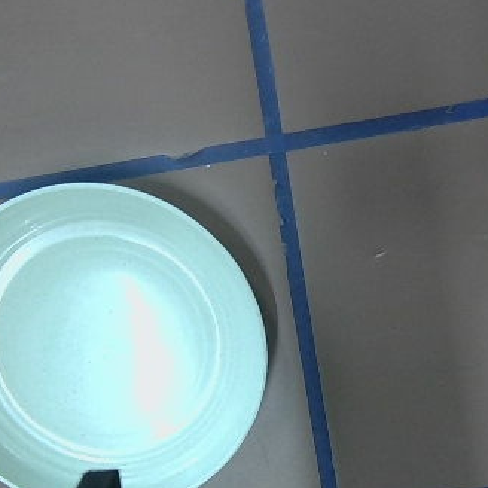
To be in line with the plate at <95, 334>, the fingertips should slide 5.1 inches to the left.
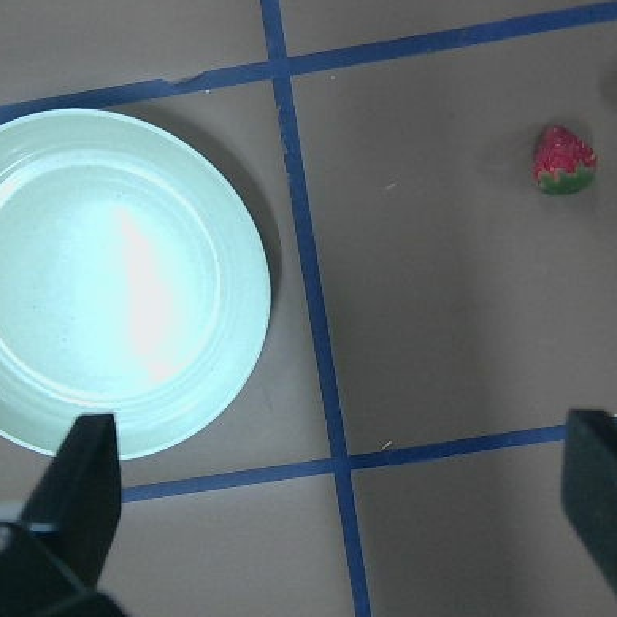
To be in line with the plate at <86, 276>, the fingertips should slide 5.2 inches to the left.
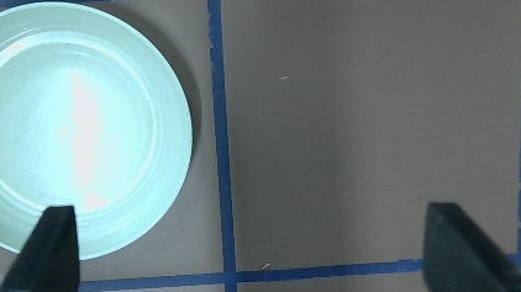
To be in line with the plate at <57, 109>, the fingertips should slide 5.3 inches to the left.
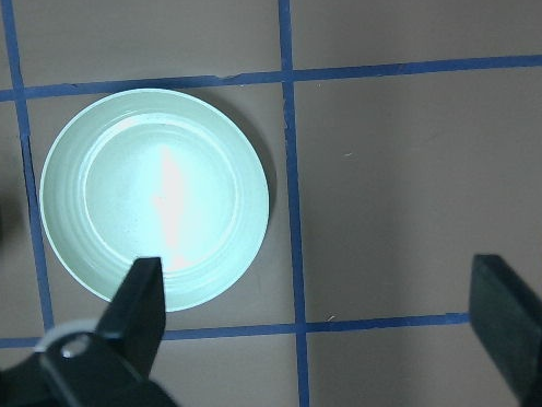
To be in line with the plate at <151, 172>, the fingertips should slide 5.2 inches to the left.
